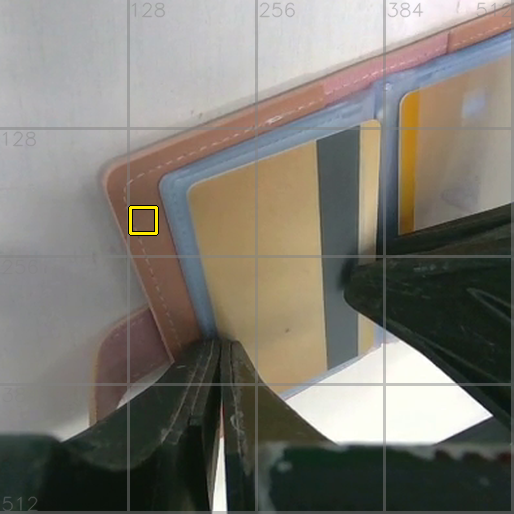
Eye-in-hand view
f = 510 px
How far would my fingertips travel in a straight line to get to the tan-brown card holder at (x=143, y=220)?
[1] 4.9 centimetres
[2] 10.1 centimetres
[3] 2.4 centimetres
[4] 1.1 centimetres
[1] 4.9 centimetres
